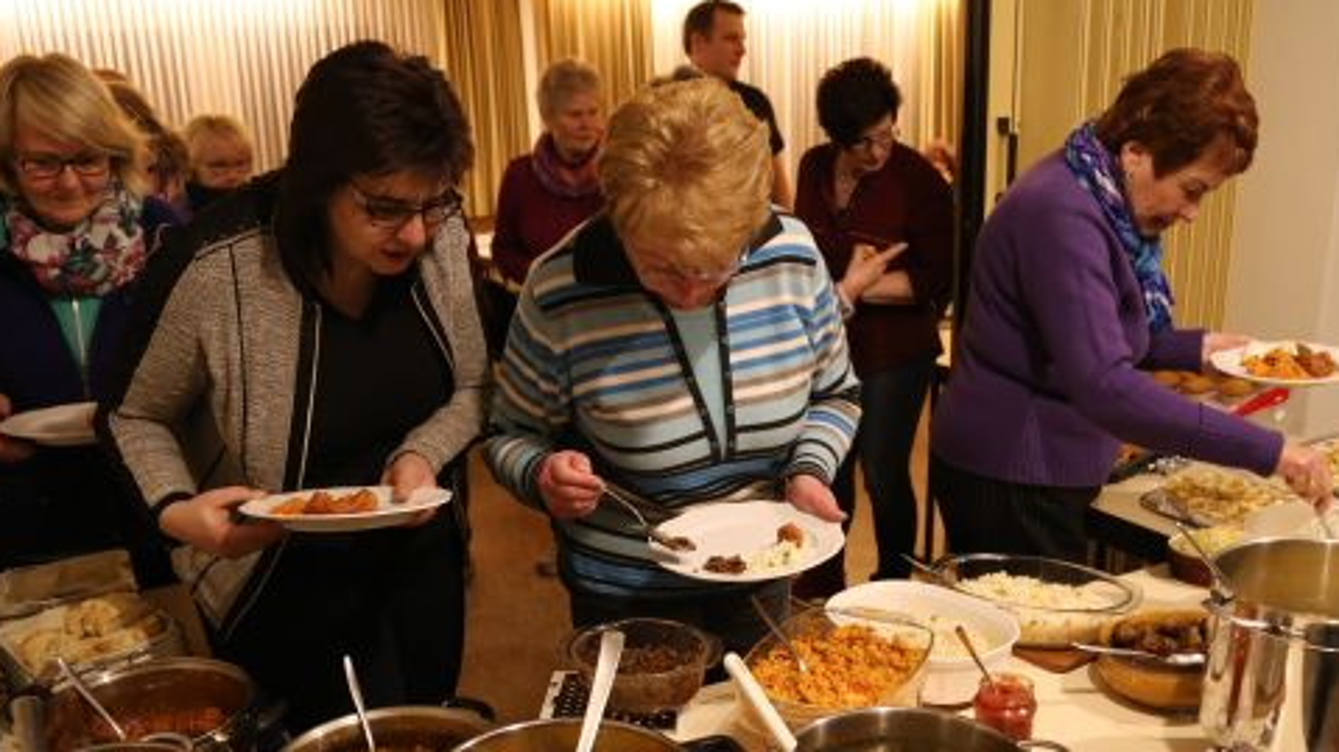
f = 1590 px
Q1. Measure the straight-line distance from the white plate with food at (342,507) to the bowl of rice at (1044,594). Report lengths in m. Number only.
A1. 1.0

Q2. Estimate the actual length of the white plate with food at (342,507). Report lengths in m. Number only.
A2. 0.3

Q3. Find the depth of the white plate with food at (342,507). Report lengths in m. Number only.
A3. 2.1

